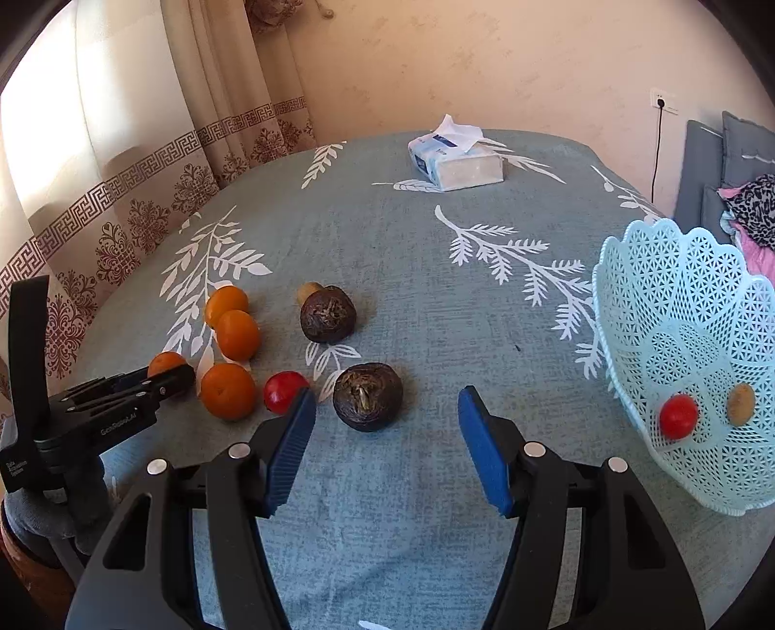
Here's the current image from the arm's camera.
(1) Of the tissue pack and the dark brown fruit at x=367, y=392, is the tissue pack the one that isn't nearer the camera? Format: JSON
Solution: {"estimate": "yes"}
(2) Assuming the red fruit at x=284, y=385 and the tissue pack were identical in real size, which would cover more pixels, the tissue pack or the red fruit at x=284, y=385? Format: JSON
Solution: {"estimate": "the red fruit"}
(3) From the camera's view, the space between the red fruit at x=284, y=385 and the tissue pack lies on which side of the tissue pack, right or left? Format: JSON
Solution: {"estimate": "left"}
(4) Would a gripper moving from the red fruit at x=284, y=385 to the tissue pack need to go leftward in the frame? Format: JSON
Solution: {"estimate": "no"}
